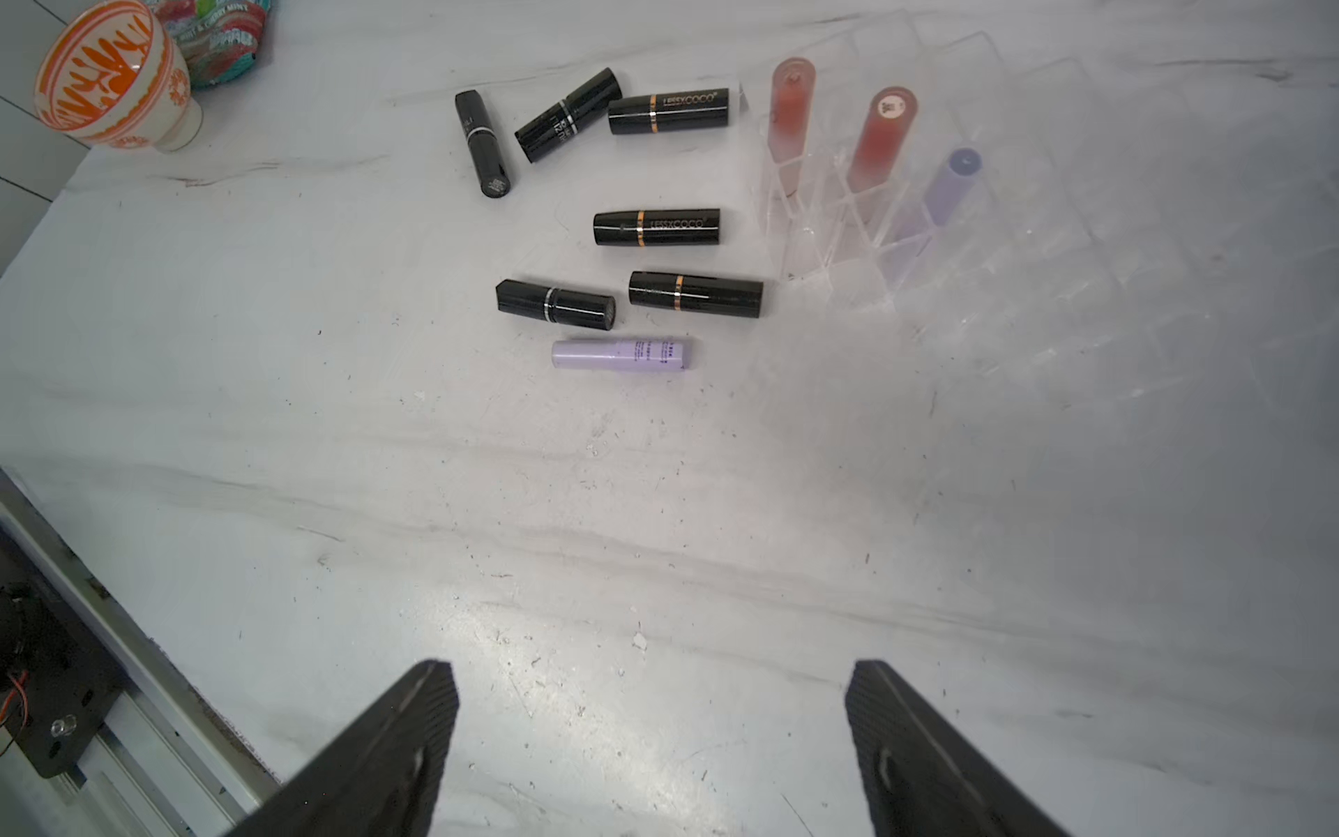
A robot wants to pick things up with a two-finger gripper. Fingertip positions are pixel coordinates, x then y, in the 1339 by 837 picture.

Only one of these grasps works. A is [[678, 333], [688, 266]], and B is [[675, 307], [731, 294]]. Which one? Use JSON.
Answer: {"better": "A", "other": "too_narrow"}

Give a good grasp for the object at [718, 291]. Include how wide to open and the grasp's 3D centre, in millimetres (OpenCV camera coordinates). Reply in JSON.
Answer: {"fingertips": [[690, 333], [700, 268]], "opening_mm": 40, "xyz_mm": [28, -68, 287]}

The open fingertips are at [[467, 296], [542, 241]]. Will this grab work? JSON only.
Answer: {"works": false, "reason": "misses"}

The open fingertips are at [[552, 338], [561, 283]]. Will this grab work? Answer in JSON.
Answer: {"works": true}

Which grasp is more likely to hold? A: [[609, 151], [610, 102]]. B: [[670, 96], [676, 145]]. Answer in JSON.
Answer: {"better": "B", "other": "blocked"}

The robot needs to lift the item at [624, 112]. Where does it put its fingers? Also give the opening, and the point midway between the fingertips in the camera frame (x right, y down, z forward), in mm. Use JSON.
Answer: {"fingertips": [[661, 86], [663, 156]], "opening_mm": 51, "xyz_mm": [9, -188, 316]}

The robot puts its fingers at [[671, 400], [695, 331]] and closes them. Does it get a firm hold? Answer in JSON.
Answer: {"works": true}

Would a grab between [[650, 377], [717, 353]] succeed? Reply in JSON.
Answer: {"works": false, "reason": "finger_hits_object"}

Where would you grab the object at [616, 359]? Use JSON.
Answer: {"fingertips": [[628, 384], [633, 339]]}

